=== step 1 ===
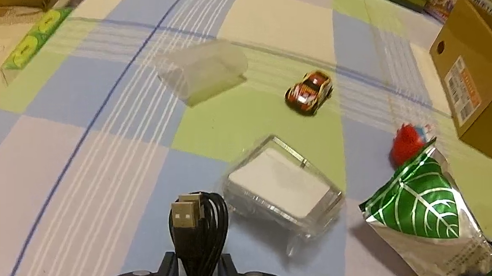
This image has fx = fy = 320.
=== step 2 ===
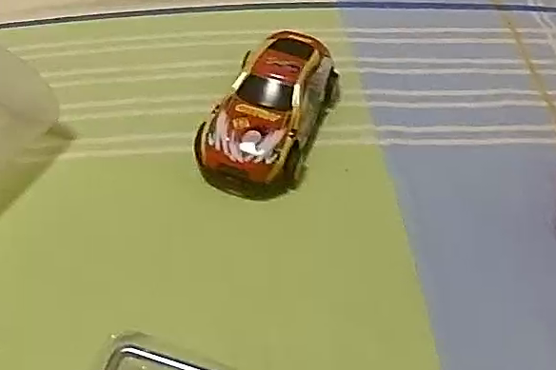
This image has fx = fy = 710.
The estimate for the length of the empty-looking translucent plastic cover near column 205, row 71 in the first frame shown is 3.2in.
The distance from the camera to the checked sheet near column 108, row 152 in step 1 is 9.5in.
